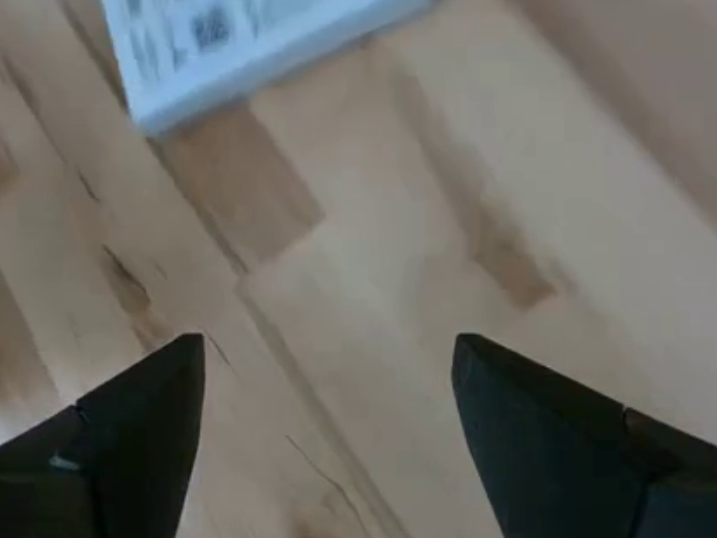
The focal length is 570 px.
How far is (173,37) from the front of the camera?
0.203 meters

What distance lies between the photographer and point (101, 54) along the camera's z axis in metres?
0.226

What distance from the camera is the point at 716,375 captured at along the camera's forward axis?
6.55 inches

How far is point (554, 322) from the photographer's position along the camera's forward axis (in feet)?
0.581

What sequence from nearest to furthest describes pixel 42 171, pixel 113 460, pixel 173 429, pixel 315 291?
pixel 113 460 < pixel 173 429 < pixel 315 291 < pixel 42 171

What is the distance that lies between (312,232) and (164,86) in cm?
7.9

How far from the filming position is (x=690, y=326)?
0.554 feet

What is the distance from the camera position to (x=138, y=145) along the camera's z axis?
218mm

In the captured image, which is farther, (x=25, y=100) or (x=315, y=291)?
(x=25, y=100)

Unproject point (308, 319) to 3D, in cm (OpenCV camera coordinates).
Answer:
(-1.8, 1.7, 19.5)

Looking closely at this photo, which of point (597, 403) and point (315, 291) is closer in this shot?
point (597, 403)

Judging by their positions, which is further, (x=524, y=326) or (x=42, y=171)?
(x=42, y=171)

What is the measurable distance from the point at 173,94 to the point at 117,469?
0.555 ft

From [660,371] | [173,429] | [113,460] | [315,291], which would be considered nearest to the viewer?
[113,460]

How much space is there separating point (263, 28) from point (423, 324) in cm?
11.5

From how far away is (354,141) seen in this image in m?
0.196

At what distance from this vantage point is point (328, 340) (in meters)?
0.193

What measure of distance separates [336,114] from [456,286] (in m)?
0.073

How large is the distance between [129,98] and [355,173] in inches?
3.64

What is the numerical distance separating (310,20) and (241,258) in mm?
86

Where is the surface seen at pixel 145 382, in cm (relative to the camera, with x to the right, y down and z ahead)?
(-3.1, 1.7, 7.9)

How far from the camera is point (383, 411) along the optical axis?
187 mm

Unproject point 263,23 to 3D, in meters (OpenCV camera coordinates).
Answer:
(-0.033, -0.085, 0.193)
